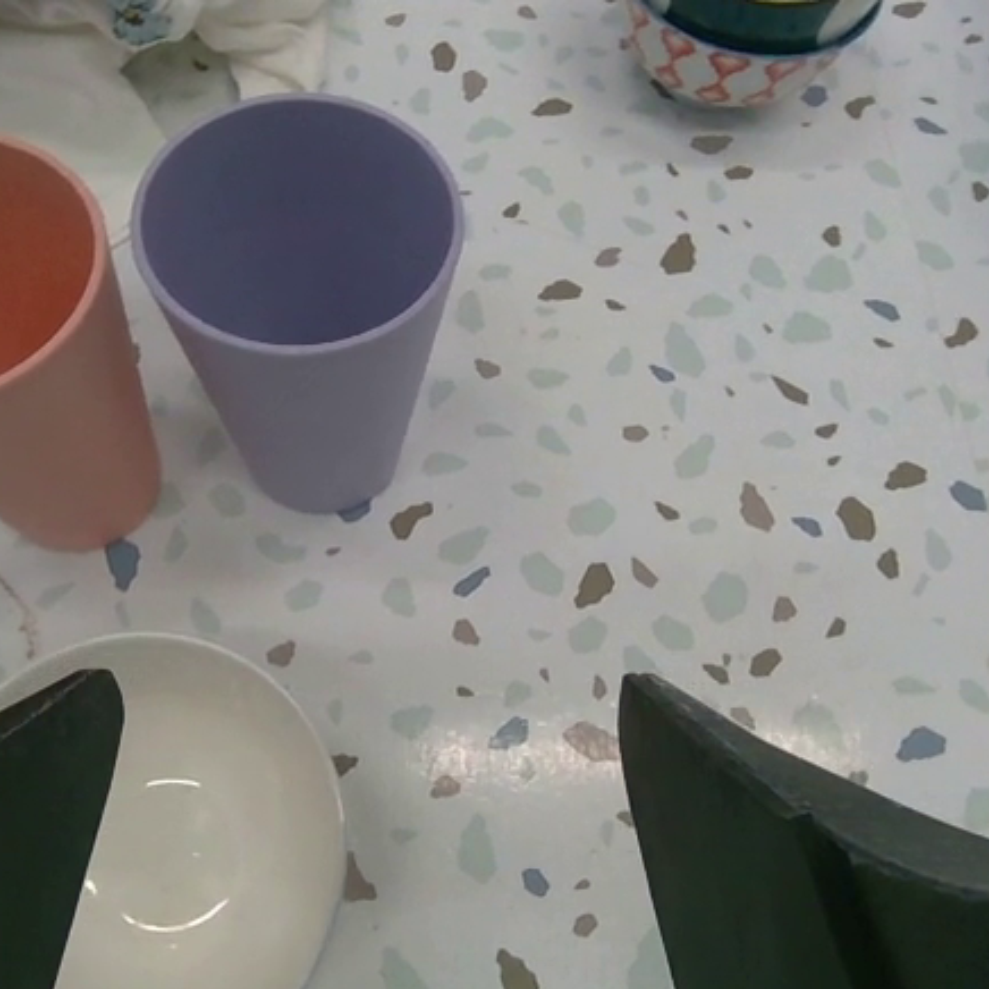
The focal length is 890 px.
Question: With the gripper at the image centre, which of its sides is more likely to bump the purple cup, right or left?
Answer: left

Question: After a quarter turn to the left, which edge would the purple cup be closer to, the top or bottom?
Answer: bottom

